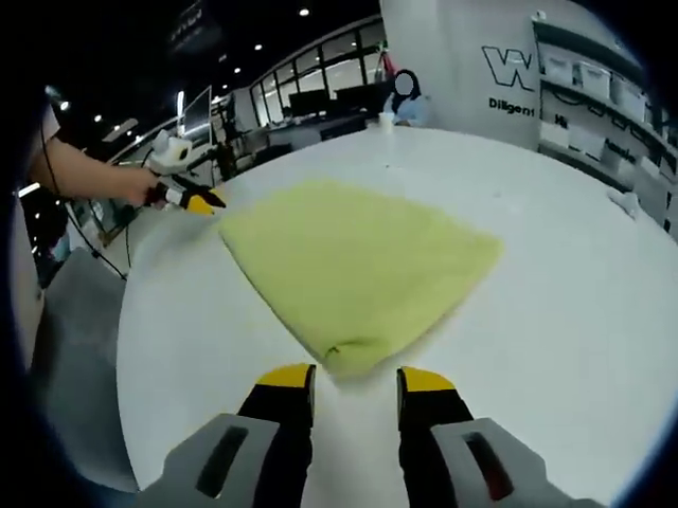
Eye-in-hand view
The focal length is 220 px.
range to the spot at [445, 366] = 133 mm.
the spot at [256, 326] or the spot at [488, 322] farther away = The spot at [256, 326].
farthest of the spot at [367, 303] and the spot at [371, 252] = The spot at [371, 252].
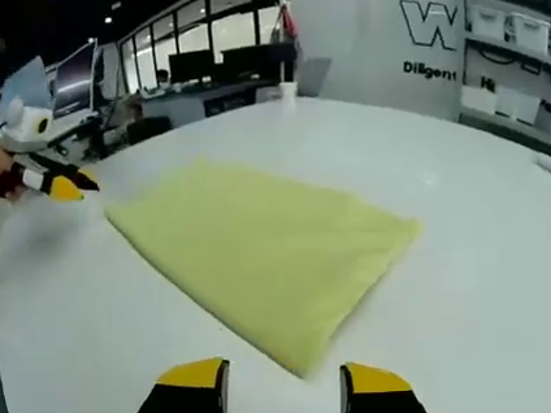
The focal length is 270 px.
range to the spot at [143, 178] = 478 mm.
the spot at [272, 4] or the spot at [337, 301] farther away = The spot at [272, 4].
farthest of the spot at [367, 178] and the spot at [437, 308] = The spot at [367, 178].
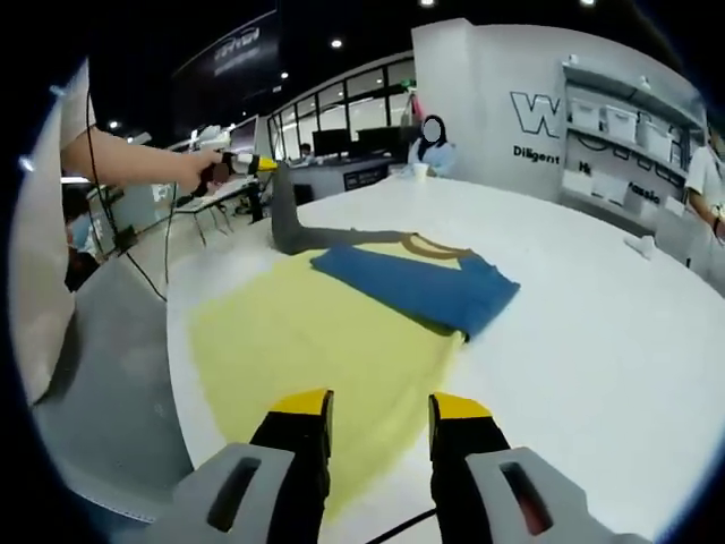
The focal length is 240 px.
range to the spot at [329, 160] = 2544 mm.
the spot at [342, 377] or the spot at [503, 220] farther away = The spot at [503, 220].
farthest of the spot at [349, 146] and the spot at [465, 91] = The spot at [349, 146].
